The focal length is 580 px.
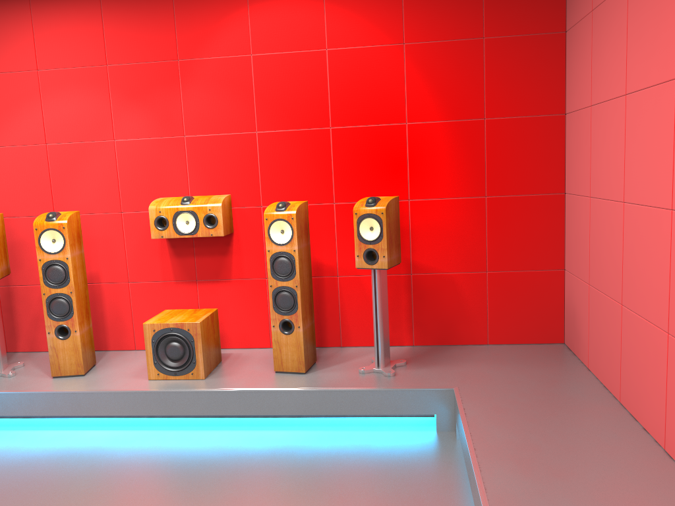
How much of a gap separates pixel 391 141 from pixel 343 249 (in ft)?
2.57

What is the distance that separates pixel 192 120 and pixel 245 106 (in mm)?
378

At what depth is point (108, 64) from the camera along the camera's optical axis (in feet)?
13.0

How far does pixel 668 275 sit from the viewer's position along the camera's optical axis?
234 cm

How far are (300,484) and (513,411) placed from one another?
1.10 metres

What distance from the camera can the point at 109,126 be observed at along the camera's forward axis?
4016 millimetres

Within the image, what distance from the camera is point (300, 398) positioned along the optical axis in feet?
10.9

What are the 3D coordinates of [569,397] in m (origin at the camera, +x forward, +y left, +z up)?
(3.02, -1.20, -0.75)

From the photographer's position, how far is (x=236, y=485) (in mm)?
2802

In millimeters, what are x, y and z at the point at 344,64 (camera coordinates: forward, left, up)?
(3792, -45, 1221)

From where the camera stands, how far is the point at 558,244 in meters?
3.81

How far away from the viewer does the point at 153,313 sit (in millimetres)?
4179

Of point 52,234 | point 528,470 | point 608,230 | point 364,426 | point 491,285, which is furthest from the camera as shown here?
point 491,285

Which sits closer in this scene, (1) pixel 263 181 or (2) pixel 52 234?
(2) pixel 52 234

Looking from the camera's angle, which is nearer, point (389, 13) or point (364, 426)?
point (364, 426)

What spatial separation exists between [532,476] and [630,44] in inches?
76.1

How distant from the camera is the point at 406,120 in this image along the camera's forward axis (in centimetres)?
380

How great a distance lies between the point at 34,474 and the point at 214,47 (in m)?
2.74

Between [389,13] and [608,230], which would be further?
[389,13]

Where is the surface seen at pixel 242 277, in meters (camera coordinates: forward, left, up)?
(4.07, 0.66, -0.17)

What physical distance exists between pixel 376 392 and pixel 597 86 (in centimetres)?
203

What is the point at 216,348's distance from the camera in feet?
12.4

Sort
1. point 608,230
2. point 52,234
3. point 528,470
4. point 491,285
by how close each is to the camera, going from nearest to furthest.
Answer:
point 528,470 < point 608,230 < point 52,234 < point 491,285
